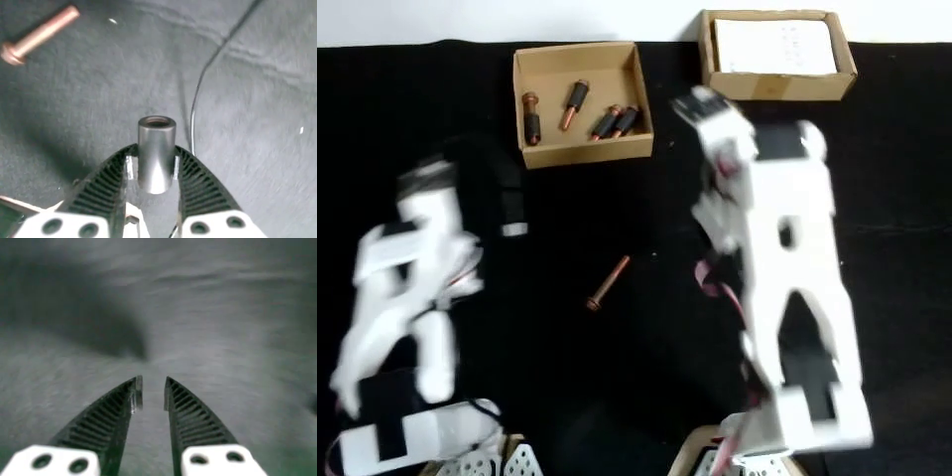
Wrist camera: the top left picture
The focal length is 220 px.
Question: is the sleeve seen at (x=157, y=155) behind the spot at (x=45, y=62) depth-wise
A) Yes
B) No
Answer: B)

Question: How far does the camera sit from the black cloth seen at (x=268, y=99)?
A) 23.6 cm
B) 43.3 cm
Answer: A)

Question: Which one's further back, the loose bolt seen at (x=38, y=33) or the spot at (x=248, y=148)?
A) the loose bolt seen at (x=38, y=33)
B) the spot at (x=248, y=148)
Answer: B)

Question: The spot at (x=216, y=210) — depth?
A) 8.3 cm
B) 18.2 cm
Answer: A)

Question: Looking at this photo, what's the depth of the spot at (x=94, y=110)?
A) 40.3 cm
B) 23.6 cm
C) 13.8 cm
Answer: B)

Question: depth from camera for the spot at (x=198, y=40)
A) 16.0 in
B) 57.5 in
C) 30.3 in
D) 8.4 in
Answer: D)

